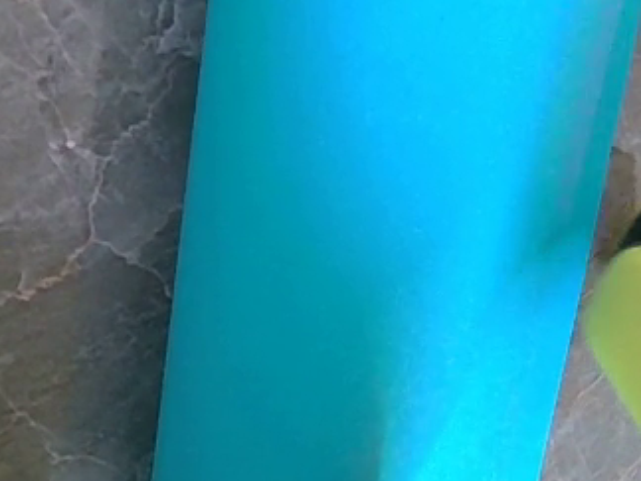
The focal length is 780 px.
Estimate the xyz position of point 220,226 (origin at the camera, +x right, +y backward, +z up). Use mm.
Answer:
(-11, -88, 2)

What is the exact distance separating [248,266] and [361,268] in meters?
0.015

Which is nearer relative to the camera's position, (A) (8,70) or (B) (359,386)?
(A) (8,70)

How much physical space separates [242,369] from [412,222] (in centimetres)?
2.8

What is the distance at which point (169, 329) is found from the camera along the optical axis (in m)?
0.094

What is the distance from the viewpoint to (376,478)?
0.106m

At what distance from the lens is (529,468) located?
0.149 m

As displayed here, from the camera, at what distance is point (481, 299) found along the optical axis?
0.118 m

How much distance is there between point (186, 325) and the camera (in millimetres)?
91

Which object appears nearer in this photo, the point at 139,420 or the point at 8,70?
the point at 8,70

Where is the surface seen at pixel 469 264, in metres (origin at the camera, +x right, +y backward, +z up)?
(0.020, -0.112, -0.003)

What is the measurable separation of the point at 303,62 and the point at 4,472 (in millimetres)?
57

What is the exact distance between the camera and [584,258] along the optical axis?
14.6 centimetres

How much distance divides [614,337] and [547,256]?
2.1 centimetres

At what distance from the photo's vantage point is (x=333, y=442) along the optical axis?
0.323 ft

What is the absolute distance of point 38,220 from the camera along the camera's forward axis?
0.080m

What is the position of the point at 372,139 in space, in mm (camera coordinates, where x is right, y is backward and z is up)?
(6, -92, 12)

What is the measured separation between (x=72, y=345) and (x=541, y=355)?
8.6 cm

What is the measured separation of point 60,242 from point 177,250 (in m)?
0.015

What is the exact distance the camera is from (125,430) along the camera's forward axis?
0.308ft
